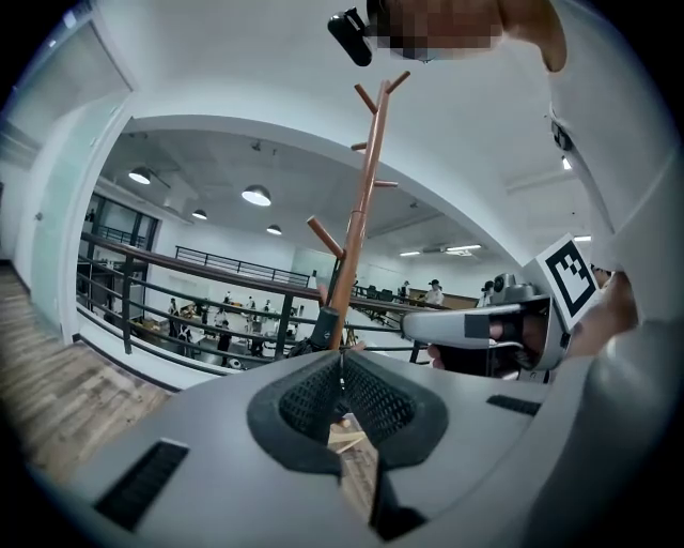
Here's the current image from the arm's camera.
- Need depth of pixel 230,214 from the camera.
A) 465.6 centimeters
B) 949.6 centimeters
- A)
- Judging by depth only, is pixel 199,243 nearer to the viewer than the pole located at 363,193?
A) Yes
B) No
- B)
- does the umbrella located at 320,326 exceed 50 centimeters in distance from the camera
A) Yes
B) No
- B)
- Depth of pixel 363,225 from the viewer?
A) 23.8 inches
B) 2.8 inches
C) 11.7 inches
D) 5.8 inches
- C)
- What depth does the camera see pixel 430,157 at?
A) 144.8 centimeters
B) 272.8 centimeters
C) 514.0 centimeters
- A)
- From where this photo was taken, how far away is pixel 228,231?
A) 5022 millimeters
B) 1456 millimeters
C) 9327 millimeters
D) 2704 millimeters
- A)
